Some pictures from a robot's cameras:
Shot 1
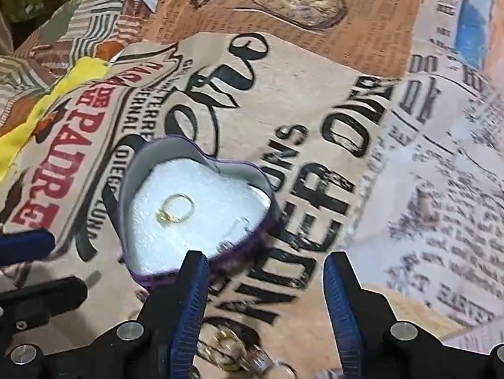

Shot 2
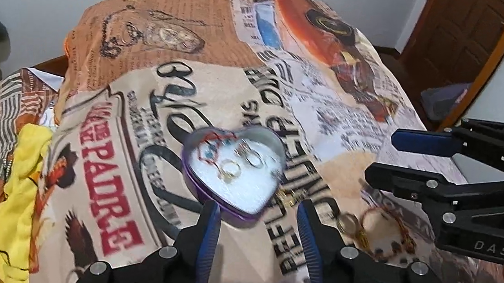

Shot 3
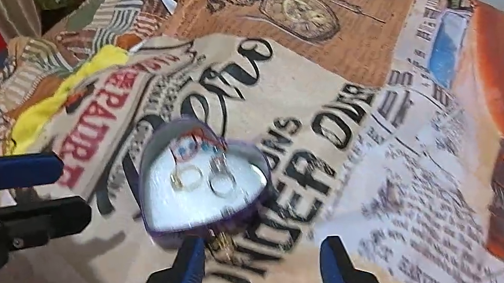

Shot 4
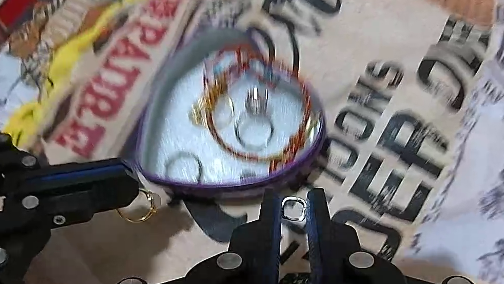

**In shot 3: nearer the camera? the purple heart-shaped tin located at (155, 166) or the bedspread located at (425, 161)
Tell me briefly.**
The purple heart-shaped tin, I think.

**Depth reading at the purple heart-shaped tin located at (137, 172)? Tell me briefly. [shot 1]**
That's 23.9 centimetres.

